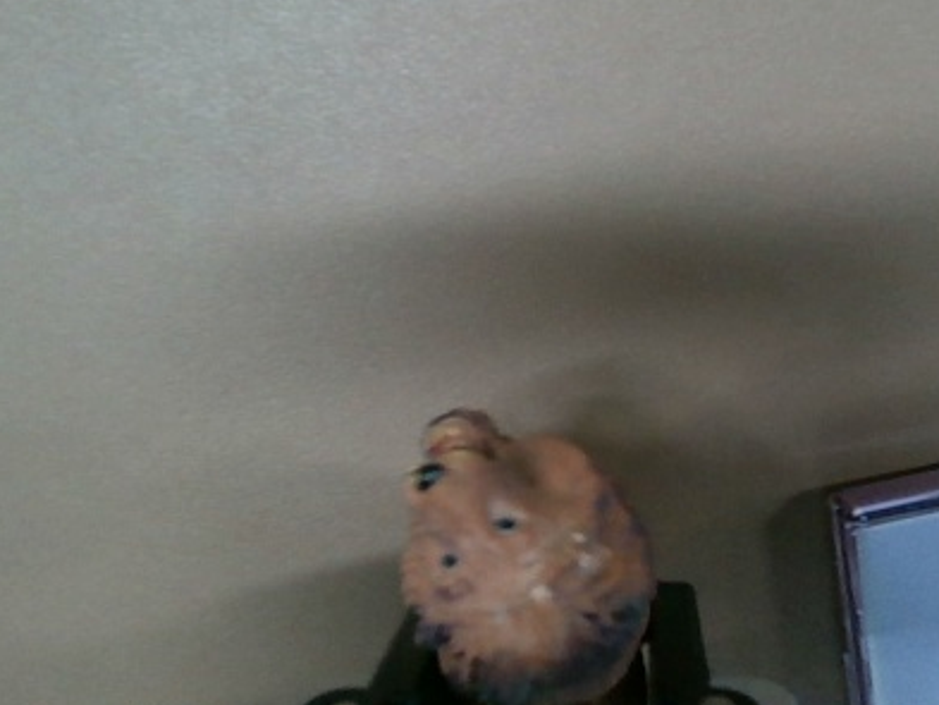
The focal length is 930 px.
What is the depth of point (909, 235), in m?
0.178
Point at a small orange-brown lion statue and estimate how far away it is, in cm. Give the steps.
Position in the image: (526, 572)
Opposite edges: (416, 630), (646, 630)
Span in the image = 646 - 416 = 230 px
Physical span ≈ 3.2 cm
Distance from the camera = focal length × physical span / span in the image = 930 × 3.2 / 230 = 12.9 cm
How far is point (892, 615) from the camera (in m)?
0.175
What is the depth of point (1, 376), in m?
0.167
